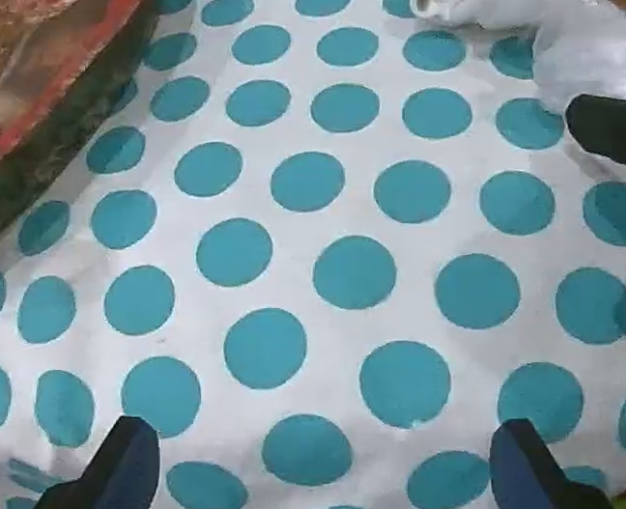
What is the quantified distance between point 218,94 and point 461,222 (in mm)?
106

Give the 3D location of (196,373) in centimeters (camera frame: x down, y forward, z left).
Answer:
(3.4, 16.6, 3.3)

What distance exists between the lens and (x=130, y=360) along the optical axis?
170 millimetres

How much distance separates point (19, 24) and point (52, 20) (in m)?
0.025

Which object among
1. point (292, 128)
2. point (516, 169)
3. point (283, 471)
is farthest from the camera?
point (292, 128)

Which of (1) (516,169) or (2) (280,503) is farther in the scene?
(1) (516,169)

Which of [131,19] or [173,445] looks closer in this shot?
[173,445]

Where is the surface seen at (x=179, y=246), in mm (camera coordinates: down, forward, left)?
(-3, 188, 43)

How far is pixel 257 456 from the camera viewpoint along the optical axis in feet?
0.510

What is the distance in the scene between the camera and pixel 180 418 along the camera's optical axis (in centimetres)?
16.0

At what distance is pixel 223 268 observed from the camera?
0.595 feet

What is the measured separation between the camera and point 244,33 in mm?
238

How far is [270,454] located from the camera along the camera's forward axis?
0.155 m

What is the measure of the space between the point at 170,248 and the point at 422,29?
131 mm

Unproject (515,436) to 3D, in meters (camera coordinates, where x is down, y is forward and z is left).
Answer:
(0.034, 0.104, -0.038)

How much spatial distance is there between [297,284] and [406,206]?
42 millimetres

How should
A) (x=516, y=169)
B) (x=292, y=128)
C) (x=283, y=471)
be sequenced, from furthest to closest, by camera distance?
(x=292, y=128) > (x=516, y=169) > (x=283, y=471)

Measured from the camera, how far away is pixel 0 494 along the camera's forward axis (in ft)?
0.686

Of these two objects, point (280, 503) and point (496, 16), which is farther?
point (496, 16)

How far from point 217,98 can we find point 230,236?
0.064 m

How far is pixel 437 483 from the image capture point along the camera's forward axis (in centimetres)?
15.4

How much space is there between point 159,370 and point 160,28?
0.161 m

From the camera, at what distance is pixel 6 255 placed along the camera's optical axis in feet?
0.647
